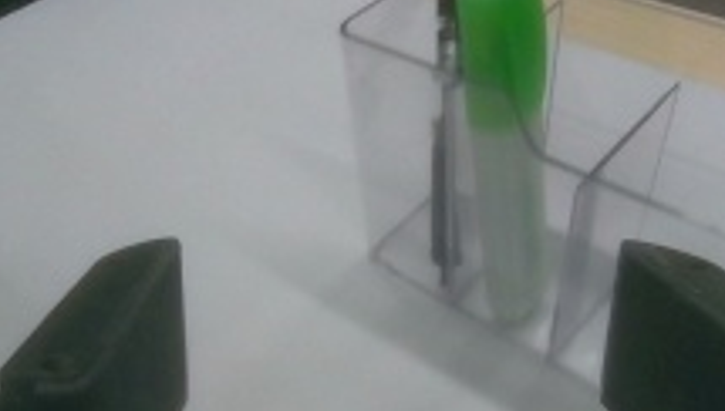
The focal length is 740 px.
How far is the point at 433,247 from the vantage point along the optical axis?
10.18 inches

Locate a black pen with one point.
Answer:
(446,52)

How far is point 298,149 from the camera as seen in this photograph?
1.141 feet

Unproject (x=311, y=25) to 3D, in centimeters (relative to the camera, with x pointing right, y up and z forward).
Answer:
(-3.0, 10.5, 43.1)

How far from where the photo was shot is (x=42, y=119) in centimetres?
38.1

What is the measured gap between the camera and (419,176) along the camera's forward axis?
240 millimetres

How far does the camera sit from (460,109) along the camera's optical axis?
209mm

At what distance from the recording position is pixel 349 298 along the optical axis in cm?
28.0

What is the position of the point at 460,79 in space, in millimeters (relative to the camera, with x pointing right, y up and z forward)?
(26, 34, 204)

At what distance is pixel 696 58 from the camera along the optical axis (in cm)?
21.6

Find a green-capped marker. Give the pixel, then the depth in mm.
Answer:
(500, 89), 198 mm

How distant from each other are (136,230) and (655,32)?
21.6 cm

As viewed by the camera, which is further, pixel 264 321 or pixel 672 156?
pixel 264 321

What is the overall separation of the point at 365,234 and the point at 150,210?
10.4cm

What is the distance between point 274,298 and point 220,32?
210mm

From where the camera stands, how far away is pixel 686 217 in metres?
0.18

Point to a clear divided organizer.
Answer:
(696, 122)

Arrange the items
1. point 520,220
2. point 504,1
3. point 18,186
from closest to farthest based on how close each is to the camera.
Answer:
point 504,1
point 520,220
point 18,186

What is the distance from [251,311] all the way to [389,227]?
62 millimetres

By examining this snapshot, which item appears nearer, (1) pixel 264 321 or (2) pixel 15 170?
(1) pixel 264 321
